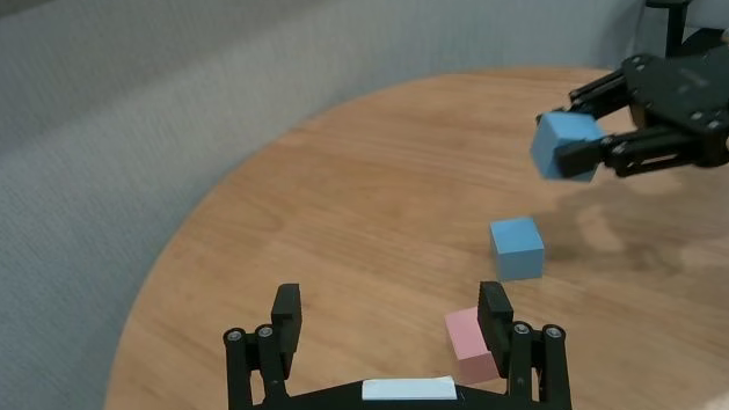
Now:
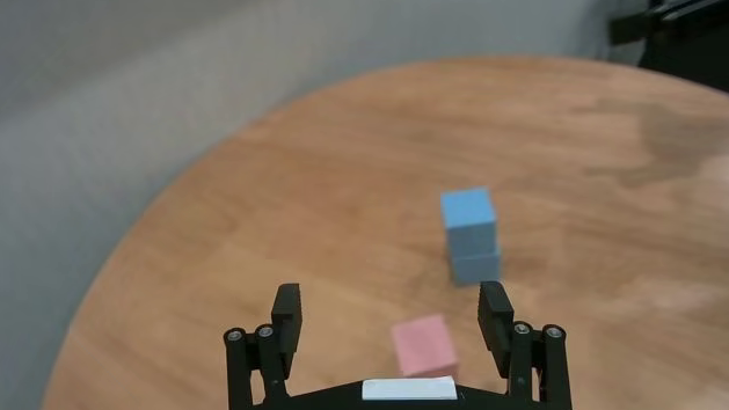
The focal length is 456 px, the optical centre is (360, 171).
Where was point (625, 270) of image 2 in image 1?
[666, 267]
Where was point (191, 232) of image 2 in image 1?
[239, 230]
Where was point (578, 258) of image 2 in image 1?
[619, 256]
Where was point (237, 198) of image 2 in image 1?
[281, 199]
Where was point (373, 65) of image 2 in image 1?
[404, 76]
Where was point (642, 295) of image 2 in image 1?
[685, 290]
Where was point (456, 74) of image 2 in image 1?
[488, 84]
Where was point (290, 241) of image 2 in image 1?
[335, 239]
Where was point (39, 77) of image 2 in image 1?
[104, 82]
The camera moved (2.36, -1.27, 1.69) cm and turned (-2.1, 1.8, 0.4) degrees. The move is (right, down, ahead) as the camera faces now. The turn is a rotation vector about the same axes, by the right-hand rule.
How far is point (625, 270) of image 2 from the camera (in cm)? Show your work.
Same point in image 1: (666, 267)
Lens distortion: small
Corrected for the turn = (666, 267) rotated by (2.1, -1.8, -0.4) degrees = (644, 246)
Disparity in y = 246 - 270 = -24 px
Pixels from centre = 246 - 171 = 75 px
Depth = (focal length * move down - pixels from centre * move ahead) / disparity = (456 * (-1.27) - 75 * 1.69) / (-24) = (-579.12 - 126.75) / (-24) = -705.87 / (-24) = 29.4 cm
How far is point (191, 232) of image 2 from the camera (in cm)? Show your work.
Same point in image 1: (239, 230)
Lens distortion: small
Corrected for the turn = (239, 230) rotated by (2.1, -1.8, -0.4) degrees = (224, 214)
Disparity in x = 224 - 191 = 33 px
Pixels from centre = 224 - 360 = -136 px
Depth = (focal length * move right - pixels from centre * move ahead) / disparity = (456 * 2.36 - (-136) * 1.69) / 33 = (1076.16 - (-229.84)) / 33 = 1306 / 33 = 39.6 cm
